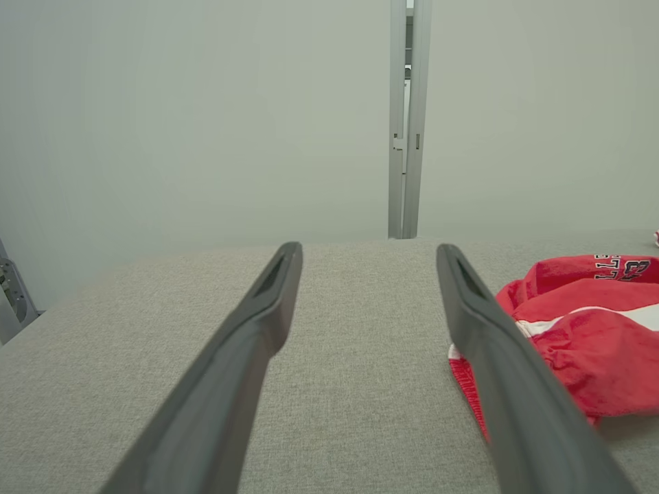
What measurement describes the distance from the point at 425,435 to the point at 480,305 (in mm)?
203

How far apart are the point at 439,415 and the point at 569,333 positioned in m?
0.112

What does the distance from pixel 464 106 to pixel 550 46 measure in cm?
22.2

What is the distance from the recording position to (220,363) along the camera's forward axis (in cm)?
6.9

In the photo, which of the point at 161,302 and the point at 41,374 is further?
the point at 161,302

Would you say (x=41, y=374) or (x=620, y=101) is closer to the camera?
(x=41, y=374)

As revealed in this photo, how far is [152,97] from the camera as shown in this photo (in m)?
0.734

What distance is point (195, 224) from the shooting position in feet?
2.828

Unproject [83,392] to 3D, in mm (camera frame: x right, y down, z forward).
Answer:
(-212, 126, 301)

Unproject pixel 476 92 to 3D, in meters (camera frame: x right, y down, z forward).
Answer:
(0.331, -0.349, 0.717)

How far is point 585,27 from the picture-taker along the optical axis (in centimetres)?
65.2

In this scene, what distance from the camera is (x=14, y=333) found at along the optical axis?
0.739 metres

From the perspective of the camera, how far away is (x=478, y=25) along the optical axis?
0.659 metres

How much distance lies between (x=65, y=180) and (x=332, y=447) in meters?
0.904

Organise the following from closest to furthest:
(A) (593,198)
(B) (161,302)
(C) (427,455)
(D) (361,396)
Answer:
(C) (427,455)
(D) (361,396)
(B) (161,302)
(A) (593,198)

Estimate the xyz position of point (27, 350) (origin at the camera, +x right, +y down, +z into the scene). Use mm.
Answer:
(-322, 111, 371)

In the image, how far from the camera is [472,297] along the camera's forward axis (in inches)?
3.28

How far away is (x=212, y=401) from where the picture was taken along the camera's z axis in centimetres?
6.3

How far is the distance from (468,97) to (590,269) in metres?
0.544

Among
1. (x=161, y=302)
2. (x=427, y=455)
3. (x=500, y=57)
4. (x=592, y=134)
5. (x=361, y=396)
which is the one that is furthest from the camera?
(x=592, y=134)

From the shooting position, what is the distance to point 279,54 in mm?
694

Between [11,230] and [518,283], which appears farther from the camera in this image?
[11,230]

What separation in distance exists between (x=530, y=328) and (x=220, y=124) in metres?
0.732
